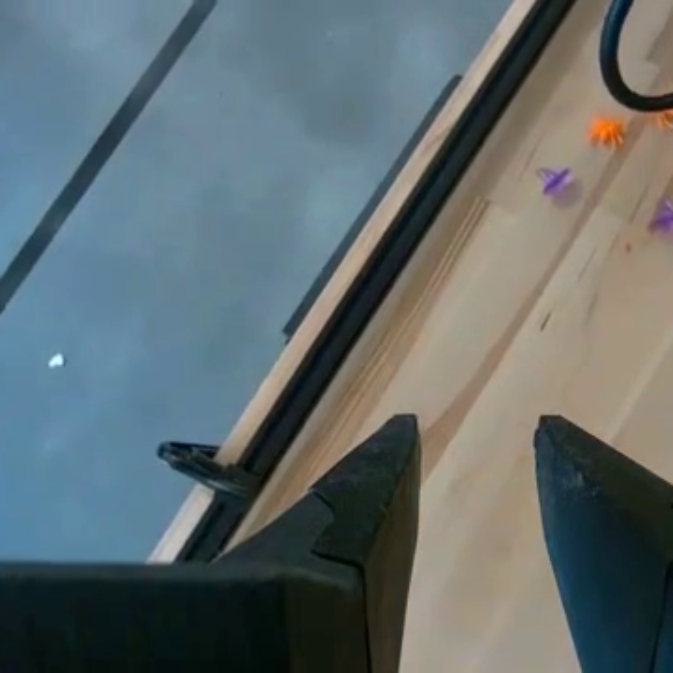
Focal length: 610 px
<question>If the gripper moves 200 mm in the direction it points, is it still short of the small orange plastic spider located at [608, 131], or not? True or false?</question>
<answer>true</answer>
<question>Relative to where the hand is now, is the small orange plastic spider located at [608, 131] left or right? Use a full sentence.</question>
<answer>Relative to my fingers, the small orange plastic spider located at [608, 131] is on my right.</answer>
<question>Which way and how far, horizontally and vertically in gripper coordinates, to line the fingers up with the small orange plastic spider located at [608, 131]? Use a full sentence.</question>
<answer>The in-plane displacement from the gripper axis to the small orange plastic spider located at [608, 131] amounts to 116 mm right and 49 mm up.</answer>
